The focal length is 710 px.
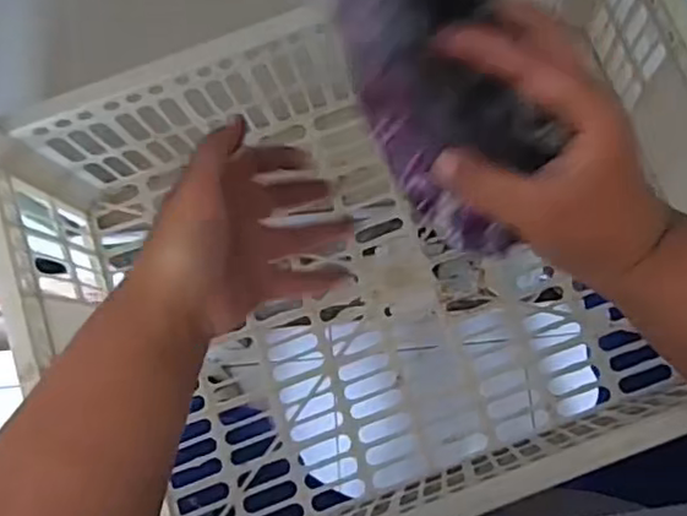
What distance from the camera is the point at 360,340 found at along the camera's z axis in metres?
0.518

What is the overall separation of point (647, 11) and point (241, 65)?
0.258 metres

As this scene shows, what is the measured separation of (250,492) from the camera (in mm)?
505

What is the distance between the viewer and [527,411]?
48.4 centimetres

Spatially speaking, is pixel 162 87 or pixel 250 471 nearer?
pixel 162 87

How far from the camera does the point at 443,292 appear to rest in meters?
0.518

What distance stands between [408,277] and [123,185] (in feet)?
0.755

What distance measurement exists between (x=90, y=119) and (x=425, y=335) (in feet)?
0.880

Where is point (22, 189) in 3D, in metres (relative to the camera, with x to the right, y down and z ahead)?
(-0.208, -0.045, 0.478)

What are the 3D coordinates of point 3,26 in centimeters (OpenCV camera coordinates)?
(-31.5, -21.6, 67.8)

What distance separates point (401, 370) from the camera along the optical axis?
511 mm

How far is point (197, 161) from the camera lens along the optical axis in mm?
388

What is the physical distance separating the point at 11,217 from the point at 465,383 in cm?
31.4

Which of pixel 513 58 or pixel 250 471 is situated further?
pixel 250 471

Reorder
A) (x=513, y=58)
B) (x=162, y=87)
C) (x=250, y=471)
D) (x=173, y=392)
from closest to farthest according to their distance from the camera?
(x=513, y=58) → (x=173, y=392) → (x=162, y=87) → (x=250, y=471)

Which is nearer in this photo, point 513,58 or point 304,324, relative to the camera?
point 513,58

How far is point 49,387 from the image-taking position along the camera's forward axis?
0.363m

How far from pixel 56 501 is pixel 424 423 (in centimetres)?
24.5

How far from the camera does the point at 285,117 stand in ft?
1.764

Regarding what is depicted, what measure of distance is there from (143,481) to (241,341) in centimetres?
17.2

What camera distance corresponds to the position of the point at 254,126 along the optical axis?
1.782ft

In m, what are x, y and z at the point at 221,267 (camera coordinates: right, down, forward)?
(-0.065, 0.005, 0.391)

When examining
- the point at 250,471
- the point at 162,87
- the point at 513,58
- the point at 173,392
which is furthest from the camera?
the point at 250,471
